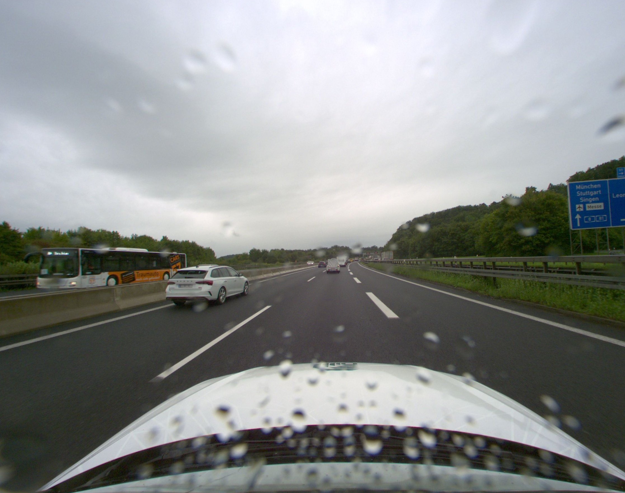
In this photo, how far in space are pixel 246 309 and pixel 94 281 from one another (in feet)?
51.7

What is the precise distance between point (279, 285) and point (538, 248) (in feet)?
139

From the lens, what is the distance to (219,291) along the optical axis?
10.1 m

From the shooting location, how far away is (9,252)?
42.9 metres

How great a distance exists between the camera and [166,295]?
28.5 feet

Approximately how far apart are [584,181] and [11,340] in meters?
34.3

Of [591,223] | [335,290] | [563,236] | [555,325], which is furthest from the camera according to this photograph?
[563,236]

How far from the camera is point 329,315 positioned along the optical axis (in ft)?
24.3

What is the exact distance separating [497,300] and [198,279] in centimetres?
1094

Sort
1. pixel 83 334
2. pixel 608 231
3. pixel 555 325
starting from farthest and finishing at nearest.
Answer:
1. pixel 608 231
2. pixel 83 334
3. pixel 555 325

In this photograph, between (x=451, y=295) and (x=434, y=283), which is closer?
(x=451, y=295)

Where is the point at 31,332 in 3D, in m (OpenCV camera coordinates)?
(-6.49, 1.99, 6.69)

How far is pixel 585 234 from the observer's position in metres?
43.5

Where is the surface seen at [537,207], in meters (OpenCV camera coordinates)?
(34.42, -5.90, 39.29)

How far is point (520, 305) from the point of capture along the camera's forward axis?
8744mm

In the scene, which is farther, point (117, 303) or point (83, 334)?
point (117, 303)

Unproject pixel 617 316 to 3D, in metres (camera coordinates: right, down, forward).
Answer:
(7.02, 1.60, 5.66)

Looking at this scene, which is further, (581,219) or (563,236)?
(563,236)

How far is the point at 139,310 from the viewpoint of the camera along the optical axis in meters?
9.35

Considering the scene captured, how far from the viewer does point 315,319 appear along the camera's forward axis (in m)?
7.04

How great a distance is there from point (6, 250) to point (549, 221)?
79374 millimetres

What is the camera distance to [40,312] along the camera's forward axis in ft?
23.6

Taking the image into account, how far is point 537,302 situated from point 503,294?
5.97 feet
